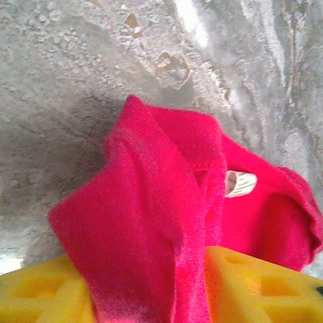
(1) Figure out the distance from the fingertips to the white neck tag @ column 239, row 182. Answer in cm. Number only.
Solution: 6.9
